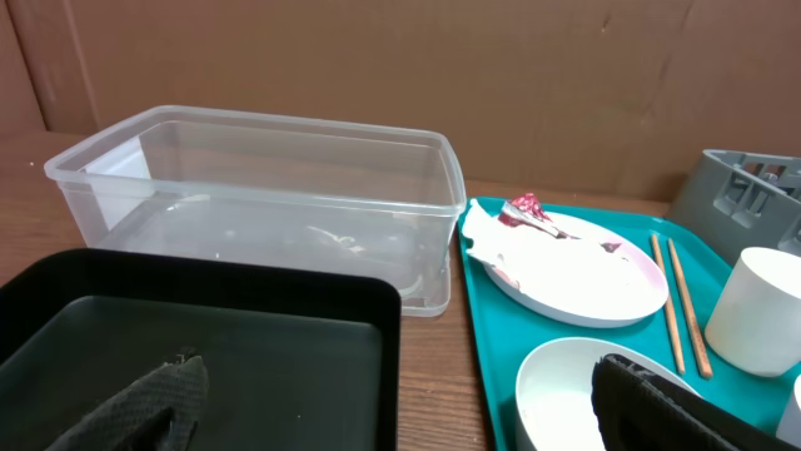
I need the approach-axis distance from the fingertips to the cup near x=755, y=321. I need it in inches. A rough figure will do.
Approx. 7 in.

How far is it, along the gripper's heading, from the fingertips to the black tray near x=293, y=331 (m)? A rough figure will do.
Approx. 0.18 m.

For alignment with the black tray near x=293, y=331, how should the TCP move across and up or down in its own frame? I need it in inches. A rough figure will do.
Left: 3 in, then down: 6 in.

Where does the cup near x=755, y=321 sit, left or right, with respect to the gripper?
Right.

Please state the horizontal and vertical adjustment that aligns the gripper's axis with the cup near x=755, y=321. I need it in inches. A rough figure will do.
Right: 11 in, then down: 5 in.

